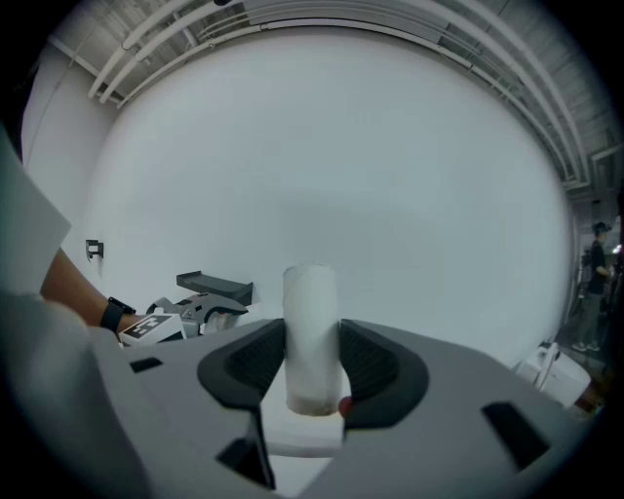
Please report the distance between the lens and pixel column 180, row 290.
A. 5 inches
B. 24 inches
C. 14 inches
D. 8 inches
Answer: C
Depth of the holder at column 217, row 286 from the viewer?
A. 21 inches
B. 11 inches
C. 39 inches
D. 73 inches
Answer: B
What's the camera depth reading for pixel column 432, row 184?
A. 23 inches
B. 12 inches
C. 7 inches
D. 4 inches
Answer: B
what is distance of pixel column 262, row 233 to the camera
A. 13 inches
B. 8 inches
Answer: A
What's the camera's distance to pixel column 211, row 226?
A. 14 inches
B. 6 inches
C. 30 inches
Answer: A
